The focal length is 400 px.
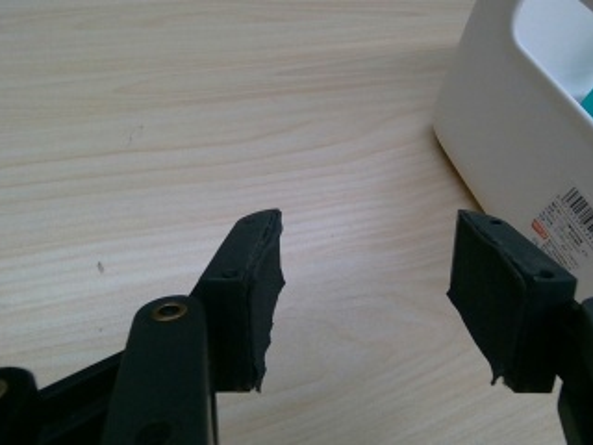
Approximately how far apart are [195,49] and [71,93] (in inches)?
3.20

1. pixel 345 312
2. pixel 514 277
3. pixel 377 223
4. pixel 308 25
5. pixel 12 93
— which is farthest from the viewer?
pixel 308 25

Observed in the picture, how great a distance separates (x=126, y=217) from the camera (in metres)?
0.200

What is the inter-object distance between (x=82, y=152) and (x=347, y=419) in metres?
0.184

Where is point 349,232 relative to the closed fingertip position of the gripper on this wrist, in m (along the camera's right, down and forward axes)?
(0.007, -0.002, 0.092)

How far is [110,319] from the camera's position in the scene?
17.3 cm

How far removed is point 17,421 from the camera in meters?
0.057

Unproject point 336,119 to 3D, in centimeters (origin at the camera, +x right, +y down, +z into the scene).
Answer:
(2.5, -6.4, 25.0)

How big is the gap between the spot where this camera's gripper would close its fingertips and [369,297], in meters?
0.080

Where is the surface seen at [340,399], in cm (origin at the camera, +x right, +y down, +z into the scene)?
(1.8, 7.1, 16.1)

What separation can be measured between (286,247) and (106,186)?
3.74 inches

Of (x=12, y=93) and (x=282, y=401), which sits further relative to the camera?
(x=12, y=93)

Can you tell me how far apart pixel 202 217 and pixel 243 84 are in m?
0.104

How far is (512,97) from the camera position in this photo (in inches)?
6.57

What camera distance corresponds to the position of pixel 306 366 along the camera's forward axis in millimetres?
167

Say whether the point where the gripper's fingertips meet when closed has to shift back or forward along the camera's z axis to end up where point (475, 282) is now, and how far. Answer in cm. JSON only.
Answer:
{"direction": "back", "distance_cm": 2.2}

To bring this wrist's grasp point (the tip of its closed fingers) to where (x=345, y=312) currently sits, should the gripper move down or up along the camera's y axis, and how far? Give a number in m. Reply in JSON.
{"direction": "down", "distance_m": 0.033}

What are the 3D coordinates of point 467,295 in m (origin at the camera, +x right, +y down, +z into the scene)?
(0.042, 0.018, 0.094)

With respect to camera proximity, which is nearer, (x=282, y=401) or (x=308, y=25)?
(x=282, y=401)

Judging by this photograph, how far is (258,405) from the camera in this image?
158 millimetres

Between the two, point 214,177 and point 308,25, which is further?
point 308,25

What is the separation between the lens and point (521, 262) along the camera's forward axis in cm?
7.4

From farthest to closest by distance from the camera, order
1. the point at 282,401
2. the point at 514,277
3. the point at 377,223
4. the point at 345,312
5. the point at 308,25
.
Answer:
the point at 308,25
the point at 377,223
the point at 345,312
the point at 282,401
the point at 514,277

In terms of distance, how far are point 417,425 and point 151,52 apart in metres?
0.264

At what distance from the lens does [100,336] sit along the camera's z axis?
0.553 feet

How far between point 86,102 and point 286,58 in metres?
0.127

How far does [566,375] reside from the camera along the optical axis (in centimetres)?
6.8
